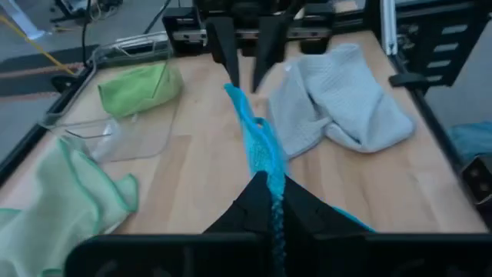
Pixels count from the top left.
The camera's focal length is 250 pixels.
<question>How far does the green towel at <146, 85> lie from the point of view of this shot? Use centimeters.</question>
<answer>Roughly 49.2 centimeters</answer>
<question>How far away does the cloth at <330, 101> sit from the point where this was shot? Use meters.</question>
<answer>Roughly 0.387 meters</answer>
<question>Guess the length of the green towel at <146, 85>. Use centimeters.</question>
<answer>Roughly 16.5 centimeters</answer>
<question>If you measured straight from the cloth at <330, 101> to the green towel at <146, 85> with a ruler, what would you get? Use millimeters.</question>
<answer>Roughly 350 millimeters</answer>
